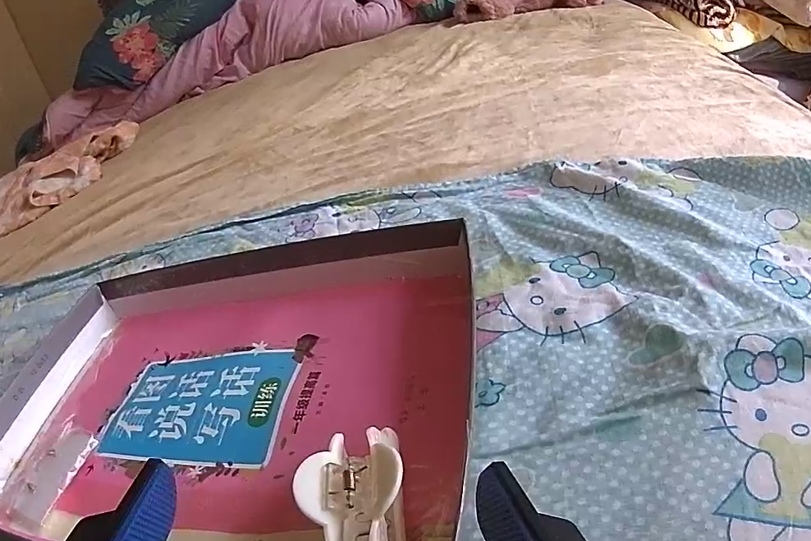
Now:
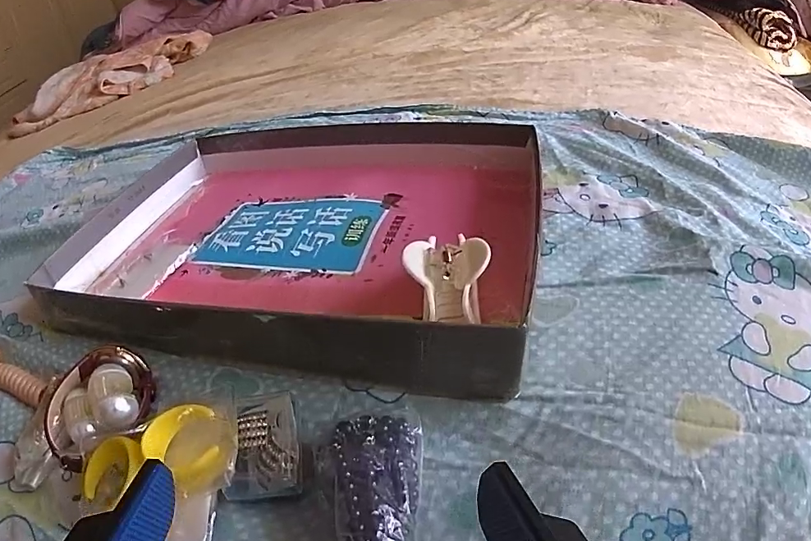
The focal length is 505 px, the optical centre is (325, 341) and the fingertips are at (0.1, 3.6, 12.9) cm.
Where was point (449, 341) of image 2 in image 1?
out of view
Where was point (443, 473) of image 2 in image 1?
out of view
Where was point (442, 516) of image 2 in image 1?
out of view
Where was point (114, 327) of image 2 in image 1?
out of view
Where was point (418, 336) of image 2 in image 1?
out of view
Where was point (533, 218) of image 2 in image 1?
[469, 354]
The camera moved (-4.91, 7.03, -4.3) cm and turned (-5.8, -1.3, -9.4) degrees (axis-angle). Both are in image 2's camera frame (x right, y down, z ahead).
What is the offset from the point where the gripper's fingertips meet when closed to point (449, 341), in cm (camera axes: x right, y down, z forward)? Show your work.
Same point in image 1: out of view, so can't triangulate
Depth by eye ≈ 19.5 cm
Right of the camera = (x - centre x) * depth / focal length = (449 - 325) * 19.5 / 505 = 4.8 cm
Down from the camera = (y - centre y) * depth / focal length = (341 - 341) * 19.5 / 505 = 0.0 cm
Offset = (right, down, depth) - fingertips = (4.8, 0.0, 19.5) - (0.1, 3.6, 12.9) = (4.7, -3.6, 6.6) cm
Between the fingers? no
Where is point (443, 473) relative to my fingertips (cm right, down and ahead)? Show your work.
Same point in image 1: out of view, so can't triangulate
Depth by eye ≈ 19.7 cm
Right of the camera ≈ 4.8 cm
Down from the camera ≈ 5.4 cm
Offset = (right, down, depth) - fingertips = (4.8, 5.4, 19.7) - (0.1, 3.6, 12.9) = (4.7, 1.8, 6.8) cm
Between the fingers? no
